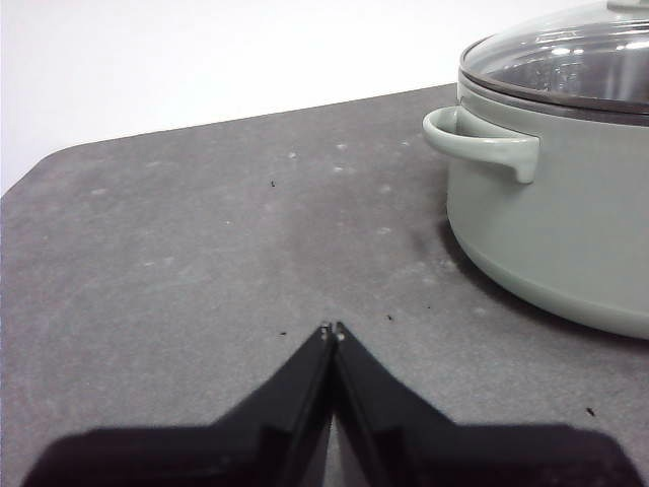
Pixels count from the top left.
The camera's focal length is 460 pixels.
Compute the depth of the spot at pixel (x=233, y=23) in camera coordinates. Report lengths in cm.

69.5 cm.

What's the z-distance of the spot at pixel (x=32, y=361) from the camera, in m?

0.316 m.

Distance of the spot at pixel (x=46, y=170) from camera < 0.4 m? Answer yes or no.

No.

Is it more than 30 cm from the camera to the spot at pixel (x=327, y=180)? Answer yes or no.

Yes.

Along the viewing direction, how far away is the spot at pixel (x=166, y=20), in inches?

26.7 in.

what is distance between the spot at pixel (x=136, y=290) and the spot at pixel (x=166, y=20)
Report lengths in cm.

48.3 cm.

